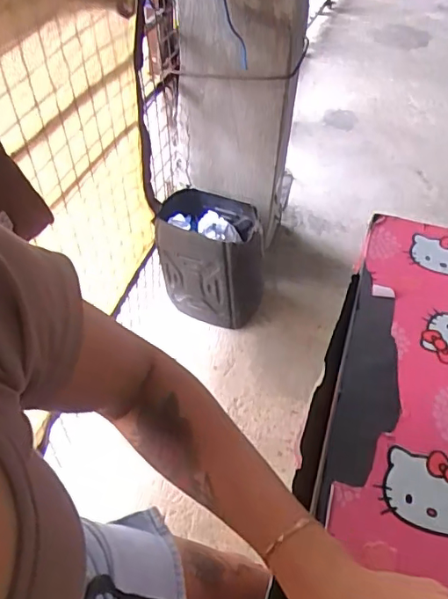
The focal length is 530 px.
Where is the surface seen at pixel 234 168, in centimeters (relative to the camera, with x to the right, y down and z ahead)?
(3.4, -40.9, 164.8)

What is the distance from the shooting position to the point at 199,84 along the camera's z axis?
1.454 meters

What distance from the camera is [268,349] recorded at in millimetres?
1718

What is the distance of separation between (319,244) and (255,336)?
51.9cm

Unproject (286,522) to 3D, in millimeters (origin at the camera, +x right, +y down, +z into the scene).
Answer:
(43, 151, 370)

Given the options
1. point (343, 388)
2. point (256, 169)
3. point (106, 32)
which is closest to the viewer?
point (343, 388)

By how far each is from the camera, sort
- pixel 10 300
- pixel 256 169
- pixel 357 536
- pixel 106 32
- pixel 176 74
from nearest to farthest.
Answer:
pixel 10 300, pixel 357 536, pixel 106 32, pixel 176 74, pixel 256 169

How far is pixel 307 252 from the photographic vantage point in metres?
2.057

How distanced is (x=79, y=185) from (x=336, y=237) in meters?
1.360

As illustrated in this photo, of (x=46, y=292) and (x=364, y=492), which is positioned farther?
(x=364, y=492)

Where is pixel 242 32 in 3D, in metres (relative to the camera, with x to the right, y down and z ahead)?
(0.047, -0.665, 1.302)

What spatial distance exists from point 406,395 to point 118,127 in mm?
965

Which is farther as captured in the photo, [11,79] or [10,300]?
[11,79]

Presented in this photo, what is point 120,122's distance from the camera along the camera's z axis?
4.075ft

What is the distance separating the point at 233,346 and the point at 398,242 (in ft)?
3.554

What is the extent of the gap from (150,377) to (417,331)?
31.4 cm

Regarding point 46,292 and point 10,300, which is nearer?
point 10,300

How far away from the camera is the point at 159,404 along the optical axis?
43.2cm

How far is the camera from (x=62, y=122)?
1017mm

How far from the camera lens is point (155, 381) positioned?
438mm

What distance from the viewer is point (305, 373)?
63.57 inches

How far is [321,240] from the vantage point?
204.8cm

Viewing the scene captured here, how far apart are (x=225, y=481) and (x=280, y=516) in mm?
47
